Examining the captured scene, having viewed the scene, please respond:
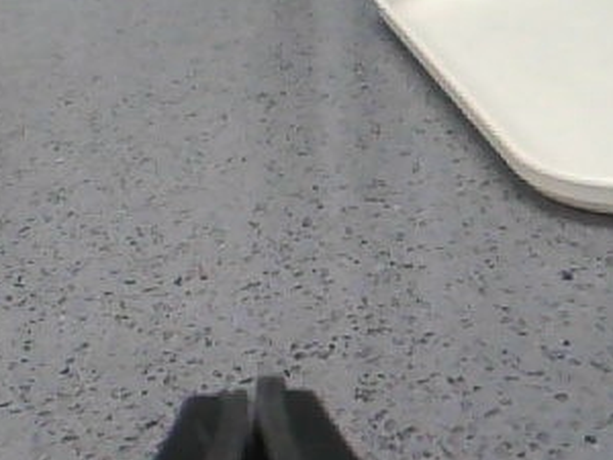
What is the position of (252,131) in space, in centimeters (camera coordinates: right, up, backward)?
(-1.9, 3.4, -35.1)

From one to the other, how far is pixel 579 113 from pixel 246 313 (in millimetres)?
147

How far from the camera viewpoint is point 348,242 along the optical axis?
282mm

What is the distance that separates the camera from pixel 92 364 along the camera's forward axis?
9.51 inches

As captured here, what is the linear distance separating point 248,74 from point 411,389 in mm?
204

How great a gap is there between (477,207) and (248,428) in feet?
0.66

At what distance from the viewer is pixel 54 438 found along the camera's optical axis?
0.22m

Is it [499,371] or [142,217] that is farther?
[142,217]

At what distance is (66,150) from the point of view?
35.1 cm

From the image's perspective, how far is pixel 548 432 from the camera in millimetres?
212

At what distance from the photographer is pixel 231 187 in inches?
12.46

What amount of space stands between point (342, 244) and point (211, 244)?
3.8 centimetres

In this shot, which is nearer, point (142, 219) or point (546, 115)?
point (142, 219)

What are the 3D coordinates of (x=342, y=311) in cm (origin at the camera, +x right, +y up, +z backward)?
(0.9, -2.1, -25.3)

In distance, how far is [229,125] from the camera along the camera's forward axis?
0.36 meters

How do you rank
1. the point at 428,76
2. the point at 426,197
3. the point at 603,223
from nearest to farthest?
the point at 603,223, the point at 426,197, the point at 428,76

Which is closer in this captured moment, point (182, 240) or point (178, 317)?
point (178, 317)

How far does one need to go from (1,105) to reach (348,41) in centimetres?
14.4

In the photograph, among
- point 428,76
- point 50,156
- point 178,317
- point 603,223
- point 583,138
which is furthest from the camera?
point 428,76

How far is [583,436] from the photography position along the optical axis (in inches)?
8.26

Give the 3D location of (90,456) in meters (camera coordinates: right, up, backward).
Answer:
(-0.046, -0.049, -0.214)

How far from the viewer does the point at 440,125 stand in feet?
1.12

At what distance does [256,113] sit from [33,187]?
0.280ft
